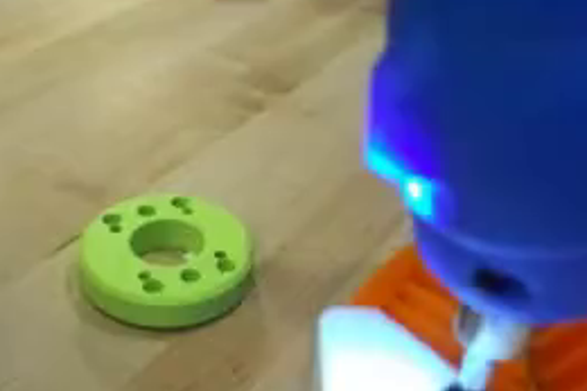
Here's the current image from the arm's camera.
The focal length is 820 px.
the green disc located at (163, 242)_width - 8.2 cm
